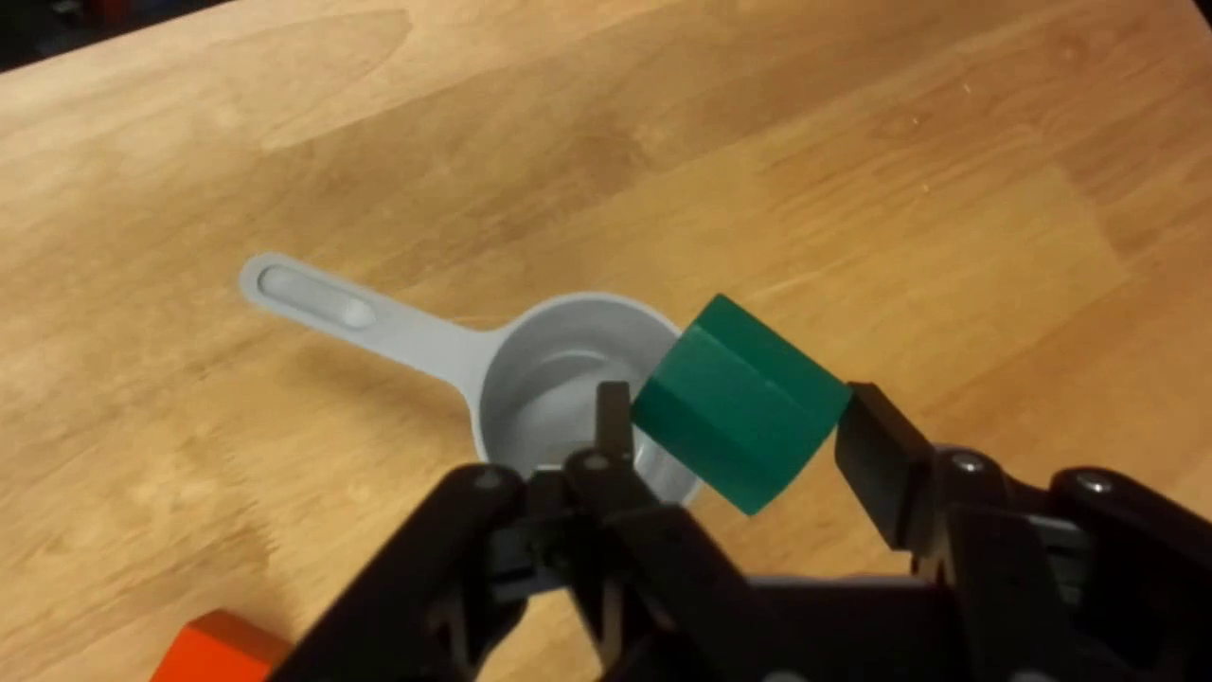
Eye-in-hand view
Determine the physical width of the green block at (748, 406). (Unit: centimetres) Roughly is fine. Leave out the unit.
4
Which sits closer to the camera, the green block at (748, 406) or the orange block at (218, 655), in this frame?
green block
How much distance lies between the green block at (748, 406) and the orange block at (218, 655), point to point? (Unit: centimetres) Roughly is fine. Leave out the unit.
20
